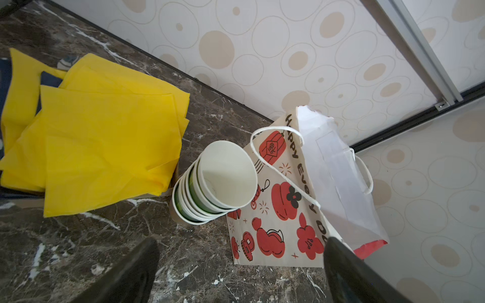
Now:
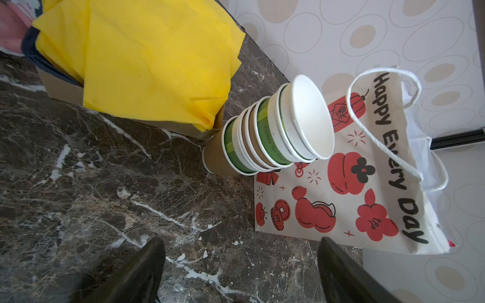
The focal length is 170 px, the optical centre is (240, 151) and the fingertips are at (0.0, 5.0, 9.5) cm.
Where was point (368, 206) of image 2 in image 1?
[303, 228]
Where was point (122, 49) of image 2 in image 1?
[76, 151]
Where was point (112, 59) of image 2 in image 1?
[68, 163]
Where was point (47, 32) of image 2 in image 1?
[9, 169]
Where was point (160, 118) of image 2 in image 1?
[114, 200]
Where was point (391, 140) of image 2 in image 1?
[301, 172]
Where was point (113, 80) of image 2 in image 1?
[71, 181]
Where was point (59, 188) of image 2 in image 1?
[38, 284]
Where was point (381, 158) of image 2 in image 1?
[301, 186]
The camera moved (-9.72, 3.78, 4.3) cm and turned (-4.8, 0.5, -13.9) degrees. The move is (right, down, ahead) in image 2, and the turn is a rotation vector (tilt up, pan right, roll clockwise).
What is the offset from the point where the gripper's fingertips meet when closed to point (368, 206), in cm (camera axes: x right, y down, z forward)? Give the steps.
Match in image 1: (303, 228)
Lens distortion: small
With the camera's turn undone = (303, 228) rotated by (4.8, -0.5, 13.9) degrees = (281, 223)
Shift in x = 281 − 368 = -87 px
Pixels from centre = 281 − 240 = 41 px
Depth = (focal length × move right − pixels from centre × move ahead) ÷ shift = (170 × (-9.72) − 41 × 4.3) ÷ (-87) = (-1652.4 − 176.3) ÷ (-87) = -1828.7 ÷ (-87) = 21.0 cm
Right of the camera ≈ 15.9 cm
Down from the camera ≈ 6.4 cm
Offset = (right, down, depth) − fingertips = (15.9, 6.4, 21.0) − (0.0, 5.0, 9.5) = (15.9, 1.4, 11.5) cm
Between the fingers? no
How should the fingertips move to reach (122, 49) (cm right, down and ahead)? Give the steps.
Match in image 1: (76, 151)
Lens distortion: small, but non-square pixels can throw off triangulation
Depth by eye ≈ 21.0 cm
Right of the camera ≈ -14.5 cm
Down from the camera ≈ -11.9 cm
Offset = (right, down, depth) − fingertips = (-14.5, -11.9, 21.0) − (0.0, 5.0, 9.5) = (-14.5, -16.9, 11.5) cm
Between the fingers? no
